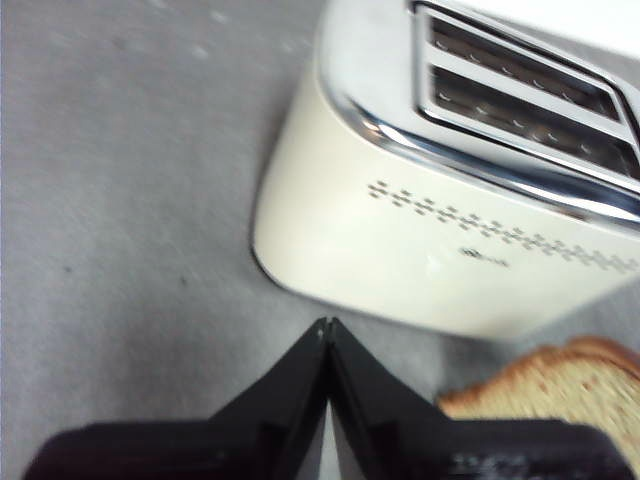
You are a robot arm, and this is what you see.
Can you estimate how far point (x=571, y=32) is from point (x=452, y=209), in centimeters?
Somewhere around 75.9 cm.

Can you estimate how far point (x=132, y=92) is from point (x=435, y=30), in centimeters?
Somewhere around 27.1 cm.

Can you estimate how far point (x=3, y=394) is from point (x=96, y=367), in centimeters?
Somewhere around 4.8 cm.

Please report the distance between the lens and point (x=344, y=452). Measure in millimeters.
Close to 100 mm.

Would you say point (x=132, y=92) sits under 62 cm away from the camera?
yes

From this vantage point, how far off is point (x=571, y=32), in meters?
Roughly 0.798 m from the viewpoint.

